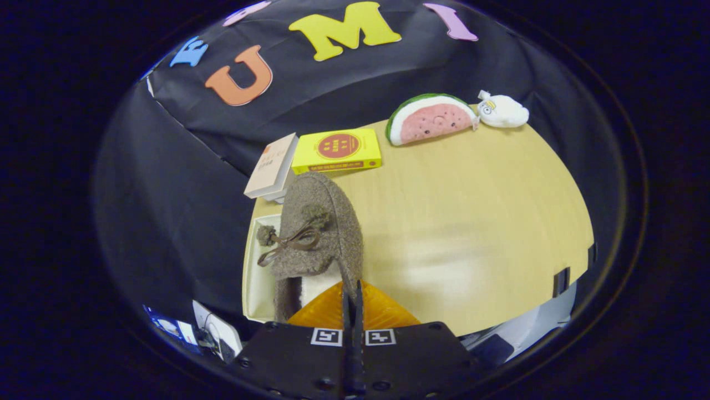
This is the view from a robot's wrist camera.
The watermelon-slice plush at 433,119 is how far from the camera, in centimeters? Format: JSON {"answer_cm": 43.4}
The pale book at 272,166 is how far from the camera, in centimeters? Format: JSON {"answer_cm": 53.1}
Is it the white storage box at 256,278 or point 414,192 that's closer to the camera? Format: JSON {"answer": "white storage box at 256,278"}
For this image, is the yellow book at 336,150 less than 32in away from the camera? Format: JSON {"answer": true}
